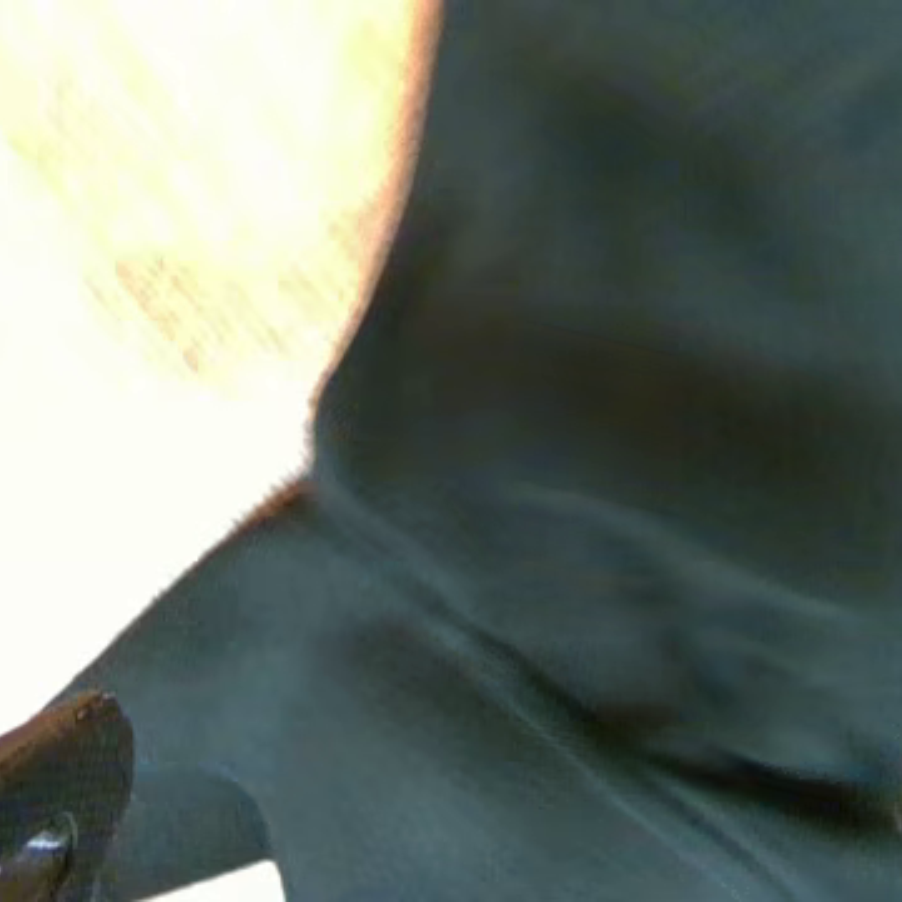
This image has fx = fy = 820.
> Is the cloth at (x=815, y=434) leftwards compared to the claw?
No
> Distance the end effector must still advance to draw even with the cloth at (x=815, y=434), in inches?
Roughly 2.6 inches
